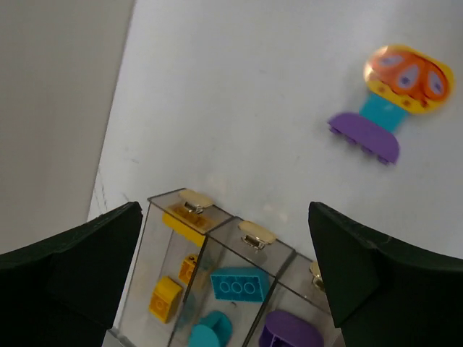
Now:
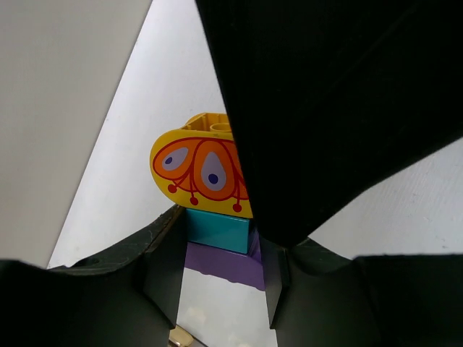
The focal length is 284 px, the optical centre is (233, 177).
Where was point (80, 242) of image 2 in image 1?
[130, 140]
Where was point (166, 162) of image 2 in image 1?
moved
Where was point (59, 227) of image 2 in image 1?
[104, 124]
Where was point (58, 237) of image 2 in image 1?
[104, 137]
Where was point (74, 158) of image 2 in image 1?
[110, 32]
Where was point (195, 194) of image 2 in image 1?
moved
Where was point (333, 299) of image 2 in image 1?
on the gripper
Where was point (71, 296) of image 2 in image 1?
on the gripper
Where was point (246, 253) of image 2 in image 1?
moved
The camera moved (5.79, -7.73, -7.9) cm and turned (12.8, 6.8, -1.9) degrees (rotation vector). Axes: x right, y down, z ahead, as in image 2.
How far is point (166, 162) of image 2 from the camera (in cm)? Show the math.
In image 1: it moved, so can't triangulate
Estimated depth ≈ 12.6 cm
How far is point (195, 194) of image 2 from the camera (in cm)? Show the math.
In image 1: it moved, so can't triangulate
Estimated depth ≈ 12.9 cm
